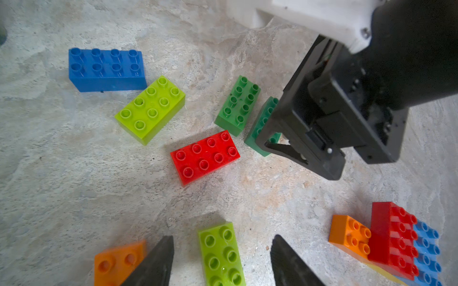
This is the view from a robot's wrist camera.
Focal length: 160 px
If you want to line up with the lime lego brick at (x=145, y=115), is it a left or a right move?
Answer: Left.
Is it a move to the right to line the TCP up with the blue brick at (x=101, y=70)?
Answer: No.
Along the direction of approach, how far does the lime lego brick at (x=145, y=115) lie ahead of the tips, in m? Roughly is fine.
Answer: ~0.08 metres.
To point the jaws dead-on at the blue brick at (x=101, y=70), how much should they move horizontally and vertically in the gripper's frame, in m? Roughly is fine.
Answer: 0.11 metres left; 0.08 metres up.
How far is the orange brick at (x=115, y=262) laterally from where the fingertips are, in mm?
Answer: 76 millimetres left.
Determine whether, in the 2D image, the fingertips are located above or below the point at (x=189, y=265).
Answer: Above.
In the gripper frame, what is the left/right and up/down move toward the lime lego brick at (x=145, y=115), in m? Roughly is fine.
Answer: 0.07 metres left; 0.05 metres up.
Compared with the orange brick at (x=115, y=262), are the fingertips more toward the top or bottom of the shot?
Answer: Top.
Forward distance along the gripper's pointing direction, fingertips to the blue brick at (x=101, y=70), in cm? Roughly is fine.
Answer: ~10 centimetres.
